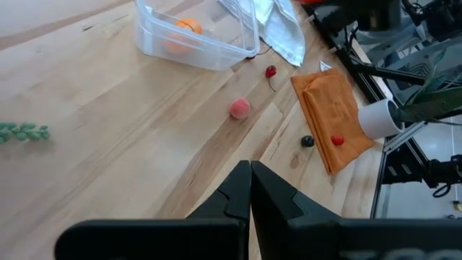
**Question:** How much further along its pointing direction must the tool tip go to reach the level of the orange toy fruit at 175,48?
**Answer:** ~9 inches

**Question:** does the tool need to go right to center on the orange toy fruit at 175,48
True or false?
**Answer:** false

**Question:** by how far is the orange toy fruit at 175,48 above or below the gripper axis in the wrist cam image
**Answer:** up 2 inches

